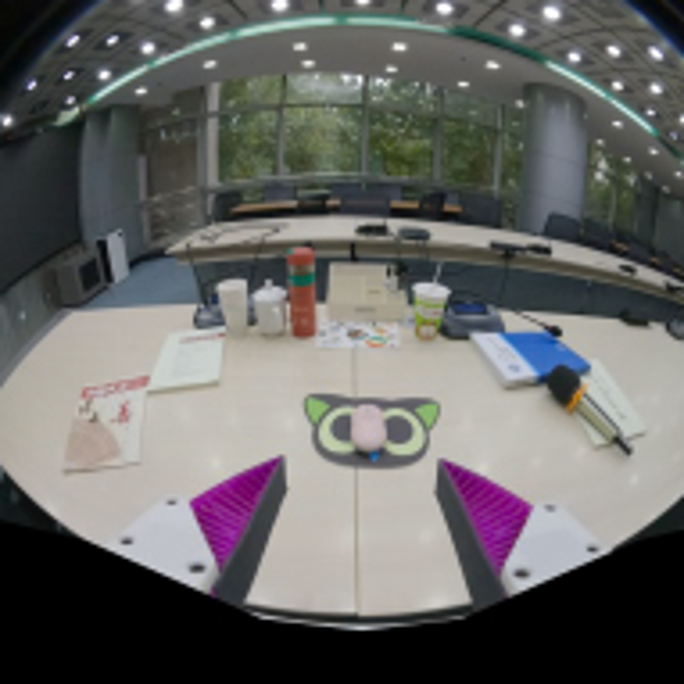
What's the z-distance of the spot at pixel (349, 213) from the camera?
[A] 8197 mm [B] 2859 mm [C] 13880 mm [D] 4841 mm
B
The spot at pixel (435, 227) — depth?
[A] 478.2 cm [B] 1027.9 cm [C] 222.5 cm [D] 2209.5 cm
C
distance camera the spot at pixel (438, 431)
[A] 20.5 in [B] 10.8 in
A
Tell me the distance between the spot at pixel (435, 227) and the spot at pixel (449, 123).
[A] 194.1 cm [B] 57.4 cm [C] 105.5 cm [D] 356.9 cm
D
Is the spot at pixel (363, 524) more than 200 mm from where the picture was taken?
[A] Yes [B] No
A
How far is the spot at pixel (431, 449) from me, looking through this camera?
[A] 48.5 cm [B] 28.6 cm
A
